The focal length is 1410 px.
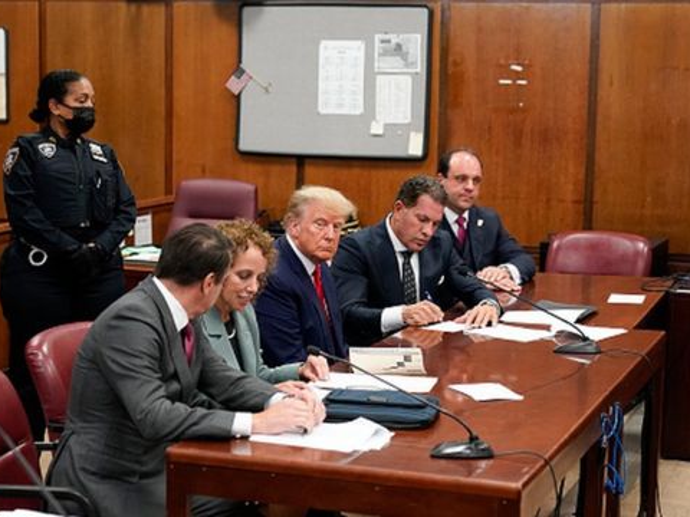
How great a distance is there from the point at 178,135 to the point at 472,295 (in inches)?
146

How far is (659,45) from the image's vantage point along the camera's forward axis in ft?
25.2

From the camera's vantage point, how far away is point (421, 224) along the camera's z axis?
5277 mm

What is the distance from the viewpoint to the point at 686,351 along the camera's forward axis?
6.16 metres

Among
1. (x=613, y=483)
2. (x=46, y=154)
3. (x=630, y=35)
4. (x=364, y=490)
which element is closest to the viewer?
(x=364, y=490)

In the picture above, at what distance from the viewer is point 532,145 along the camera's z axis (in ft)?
26.2

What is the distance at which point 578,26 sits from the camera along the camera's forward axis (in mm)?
7820

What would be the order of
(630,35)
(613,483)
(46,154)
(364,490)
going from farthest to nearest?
(630,35) > (46,154) > (613,483) > (364,490)

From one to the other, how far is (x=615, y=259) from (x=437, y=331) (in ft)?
6.76

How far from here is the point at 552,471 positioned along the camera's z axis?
3.28m

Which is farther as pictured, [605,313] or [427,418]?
[605,313]

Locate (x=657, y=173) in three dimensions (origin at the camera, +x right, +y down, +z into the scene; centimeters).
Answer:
(171, -47, 776)

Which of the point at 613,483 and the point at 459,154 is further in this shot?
the point at 459,154

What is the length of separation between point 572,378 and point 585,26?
4.03m

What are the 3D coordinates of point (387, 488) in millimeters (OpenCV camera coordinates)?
(92, 501, 3067)

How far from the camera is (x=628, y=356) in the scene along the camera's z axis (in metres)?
4.54

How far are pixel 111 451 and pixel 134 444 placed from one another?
58mm

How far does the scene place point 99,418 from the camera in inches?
133

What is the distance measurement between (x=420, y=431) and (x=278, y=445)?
0.39 meters

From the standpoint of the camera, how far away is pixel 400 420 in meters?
3.45

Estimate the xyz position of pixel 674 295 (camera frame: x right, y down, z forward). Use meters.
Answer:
(1.43, 0.16, 6.14)

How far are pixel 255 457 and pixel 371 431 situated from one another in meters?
0.33

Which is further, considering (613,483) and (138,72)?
(138,72)
